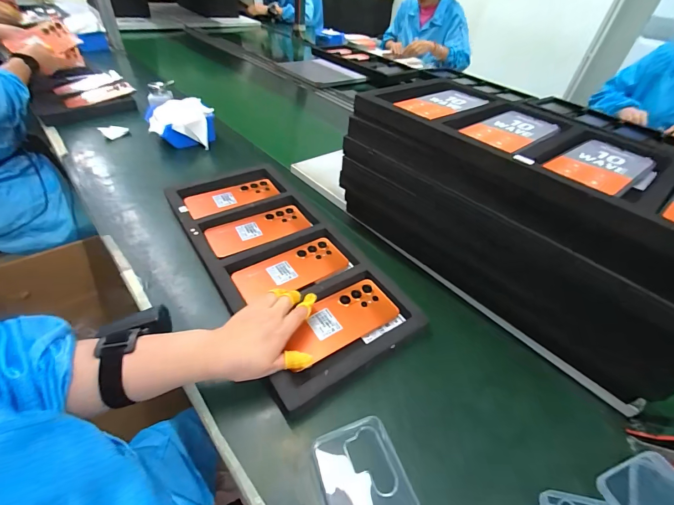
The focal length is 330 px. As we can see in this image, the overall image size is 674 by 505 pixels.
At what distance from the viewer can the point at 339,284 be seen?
0.485m

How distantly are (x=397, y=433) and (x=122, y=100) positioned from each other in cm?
105.8

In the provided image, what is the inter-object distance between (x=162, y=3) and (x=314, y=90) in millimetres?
1747

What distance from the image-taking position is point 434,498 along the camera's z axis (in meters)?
0.336

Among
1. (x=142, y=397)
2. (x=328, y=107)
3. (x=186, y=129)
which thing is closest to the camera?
(x=142, y=397)

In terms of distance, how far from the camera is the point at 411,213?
492 mm

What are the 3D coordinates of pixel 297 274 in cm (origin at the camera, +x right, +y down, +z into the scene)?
(-6.1, 3.3, 50.0)

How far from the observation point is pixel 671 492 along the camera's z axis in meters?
0.334

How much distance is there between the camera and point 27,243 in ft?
2.922

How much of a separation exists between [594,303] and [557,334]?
71mm

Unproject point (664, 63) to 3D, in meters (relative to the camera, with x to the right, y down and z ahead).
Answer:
(1.162, -0.670, 1.159)

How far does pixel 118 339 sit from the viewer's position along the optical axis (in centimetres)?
32.5

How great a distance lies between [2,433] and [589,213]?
1.568 feet

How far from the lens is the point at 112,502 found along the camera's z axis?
209 millimetres

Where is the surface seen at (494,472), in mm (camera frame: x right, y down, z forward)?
(166, 233, 345)

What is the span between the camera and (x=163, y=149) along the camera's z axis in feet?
2.665

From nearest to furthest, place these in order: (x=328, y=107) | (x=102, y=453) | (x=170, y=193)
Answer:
(x=102, y=453)
(x=170, y=193)
(x=328, y=107)

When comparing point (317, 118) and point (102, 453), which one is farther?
point (317, 118)

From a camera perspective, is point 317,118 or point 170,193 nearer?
point 170,193

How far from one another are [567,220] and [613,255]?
5.0 centimetres

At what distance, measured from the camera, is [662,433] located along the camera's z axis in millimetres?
348

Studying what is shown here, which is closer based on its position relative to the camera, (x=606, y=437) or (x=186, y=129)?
(x=606, y=437)

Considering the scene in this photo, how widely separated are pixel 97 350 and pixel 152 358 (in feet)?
0.162
